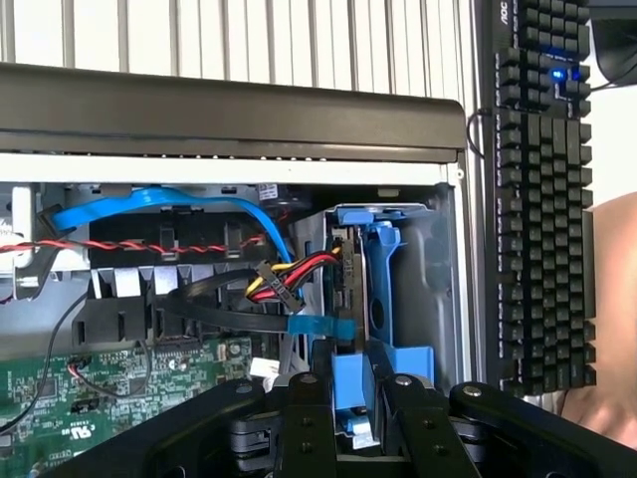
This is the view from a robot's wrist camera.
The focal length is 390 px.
Question: So how far away from us is the keyboard at x=538, y=189 in this picture?
Options: 401 mm | 87 mm | 187 mm
Answer: 401 mm

Question: Which has the larger depth value, the point at x=55, y=22 or the disk at x=350, y=389?
Options: the point at x=55, y=22 | the disk at x=350, y=389
Answer: the point at x=55, y=22

Question: Depth of the point at x=159, y=434 from the viewer?
Options: 25 mm | 45 mm | 14 mm | 81 mm
Answer: 81 mm

Question: Estimate depth: the point at x=335, y=16.
Options: 379 mm | 219 mm
Answer: 379 mm

Question: From this vantage point, how far off is the point at x=510, y=123?
Options: 791 mm | 189 mm | 387 mm
Answer: 387 mm

